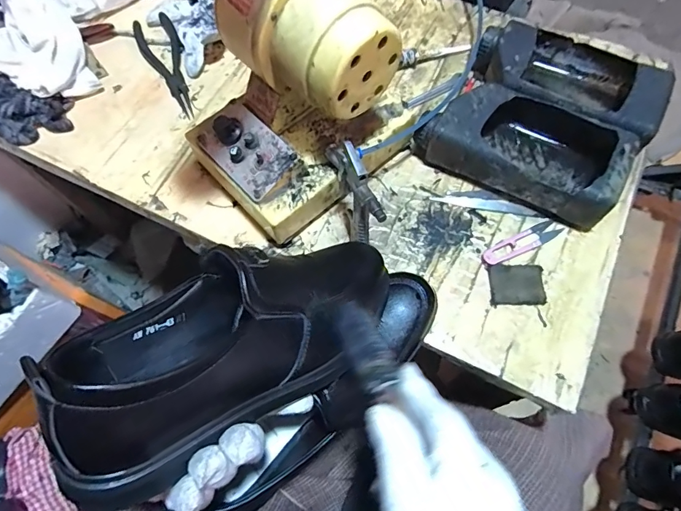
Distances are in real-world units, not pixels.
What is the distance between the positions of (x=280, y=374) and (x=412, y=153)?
34.6 cm

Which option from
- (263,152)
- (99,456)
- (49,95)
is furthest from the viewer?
(49,95)

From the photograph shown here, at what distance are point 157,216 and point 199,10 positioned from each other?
0.347 metres

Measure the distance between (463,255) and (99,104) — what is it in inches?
21.01

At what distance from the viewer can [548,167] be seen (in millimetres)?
509

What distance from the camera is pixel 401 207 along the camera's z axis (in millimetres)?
500

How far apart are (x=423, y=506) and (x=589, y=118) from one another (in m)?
0.448

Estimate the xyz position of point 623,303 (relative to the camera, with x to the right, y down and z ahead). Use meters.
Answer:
(0.645, 0.108, 0.962)

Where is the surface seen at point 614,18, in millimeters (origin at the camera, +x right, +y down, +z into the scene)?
(843, -730, 1298)

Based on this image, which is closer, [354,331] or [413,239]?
[354,331]

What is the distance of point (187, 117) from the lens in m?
0.573

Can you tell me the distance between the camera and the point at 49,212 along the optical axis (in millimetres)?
963

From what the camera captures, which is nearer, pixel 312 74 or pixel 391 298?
pixel 312 74

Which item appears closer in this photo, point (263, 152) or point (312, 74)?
point (312, 74)

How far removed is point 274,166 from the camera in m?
0.439

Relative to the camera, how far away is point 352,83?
36.5 centimetres

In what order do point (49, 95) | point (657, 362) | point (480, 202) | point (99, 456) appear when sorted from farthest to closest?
1. point (657, 362)
2. point (49, 95)
3. point (480, 202)
4. point (99, 456)

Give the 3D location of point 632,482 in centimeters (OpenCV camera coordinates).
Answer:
(46.8, 36.4, 67.7)

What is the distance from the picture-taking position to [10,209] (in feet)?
2.961

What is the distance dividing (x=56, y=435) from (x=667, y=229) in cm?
123.5

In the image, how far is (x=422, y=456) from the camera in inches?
9.68

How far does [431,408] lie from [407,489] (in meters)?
0.050

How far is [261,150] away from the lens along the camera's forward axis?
1.466ft
